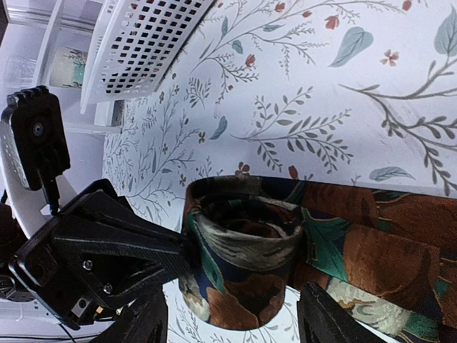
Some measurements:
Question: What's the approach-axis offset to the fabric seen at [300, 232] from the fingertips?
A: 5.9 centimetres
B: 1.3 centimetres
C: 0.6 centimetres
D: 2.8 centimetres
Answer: D

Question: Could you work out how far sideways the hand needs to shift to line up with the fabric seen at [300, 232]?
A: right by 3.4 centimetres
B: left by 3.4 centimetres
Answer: A

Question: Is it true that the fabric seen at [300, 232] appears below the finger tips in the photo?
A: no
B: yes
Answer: A

